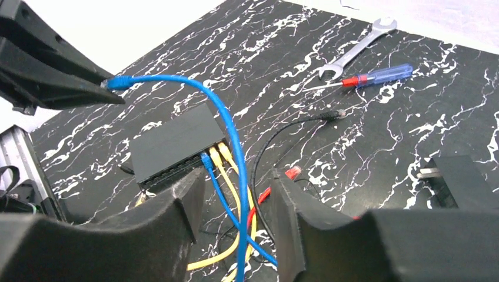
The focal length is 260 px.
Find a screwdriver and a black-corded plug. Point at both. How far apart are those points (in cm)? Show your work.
Screwdriver: at (387, 74), depth ~ 43.7 cm
Black-corded plug: at (451, 173), depth ~ 30.2 cm
Offset across the image ~ 15.5 cm
Depth offset = 43.7 - 30.2 = 13.5 cm
Distance = sqrt(offset across the image**2 + depth offset**2) = sqrt(15.5**2 + 13.5**2) = 20.6 cm
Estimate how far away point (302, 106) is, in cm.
45.6
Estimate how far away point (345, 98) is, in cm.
44.6
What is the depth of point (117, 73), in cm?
65.7
